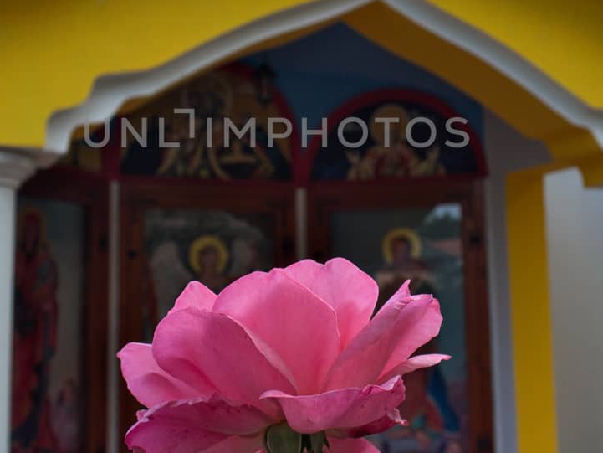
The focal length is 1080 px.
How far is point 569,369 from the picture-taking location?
32.0 ft

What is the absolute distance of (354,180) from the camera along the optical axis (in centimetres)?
811

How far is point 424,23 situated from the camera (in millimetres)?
5512

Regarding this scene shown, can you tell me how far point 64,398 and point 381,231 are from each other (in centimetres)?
260

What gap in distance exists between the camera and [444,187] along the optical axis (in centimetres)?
805

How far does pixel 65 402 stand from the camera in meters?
7.14

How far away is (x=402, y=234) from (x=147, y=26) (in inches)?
145

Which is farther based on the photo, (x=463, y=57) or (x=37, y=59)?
(x=463, y=57)

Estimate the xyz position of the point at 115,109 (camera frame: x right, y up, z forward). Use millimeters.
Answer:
(-850, 535, 4881)

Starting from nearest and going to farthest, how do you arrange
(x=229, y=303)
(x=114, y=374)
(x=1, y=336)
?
(x=229, y=303) → (x=1, y=336) → (x=114, y=374)

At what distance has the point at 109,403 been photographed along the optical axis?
7.38m

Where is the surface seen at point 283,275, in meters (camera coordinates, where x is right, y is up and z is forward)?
(-0.01, -0.04, 0.80)

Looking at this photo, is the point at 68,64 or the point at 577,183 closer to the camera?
the point at 68,64

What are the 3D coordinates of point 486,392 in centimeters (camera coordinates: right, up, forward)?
(134, -119, 798)

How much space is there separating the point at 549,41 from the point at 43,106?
2.71m

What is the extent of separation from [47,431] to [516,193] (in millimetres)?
3674

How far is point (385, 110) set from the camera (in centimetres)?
812

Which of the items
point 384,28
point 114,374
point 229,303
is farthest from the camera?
point 114,374

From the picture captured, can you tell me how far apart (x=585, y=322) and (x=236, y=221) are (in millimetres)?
3691

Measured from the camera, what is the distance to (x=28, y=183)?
684 cm

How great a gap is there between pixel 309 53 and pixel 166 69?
286 cm

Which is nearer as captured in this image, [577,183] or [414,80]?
[414,80]

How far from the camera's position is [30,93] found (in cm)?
464
